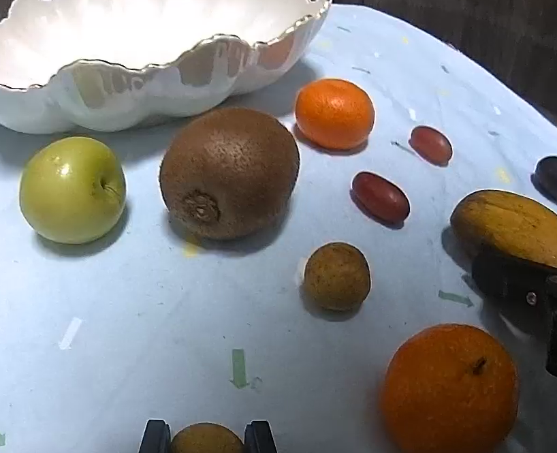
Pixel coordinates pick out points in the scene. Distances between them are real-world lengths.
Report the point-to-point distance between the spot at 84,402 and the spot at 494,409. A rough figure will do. 5 inches.
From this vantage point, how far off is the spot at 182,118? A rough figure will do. 10 inches.
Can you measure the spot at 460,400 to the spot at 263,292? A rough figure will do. 3 inches.
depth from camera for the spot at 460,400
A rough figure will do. 4 inches.
